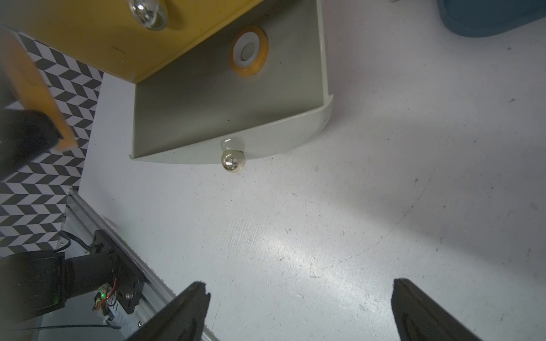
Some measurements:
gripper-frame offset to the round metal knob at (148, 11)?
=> left: 9.0 centimetres, up: 12.1 centimetres and forward: 8.7 centimetres
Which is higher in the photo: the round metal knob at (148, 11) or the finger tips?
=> the round metal knob at (148, 11)
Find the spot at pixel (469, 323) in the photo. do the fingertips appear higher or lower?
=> higher
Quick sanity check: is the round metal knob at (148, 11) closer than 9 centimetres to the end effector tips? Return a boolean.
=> false
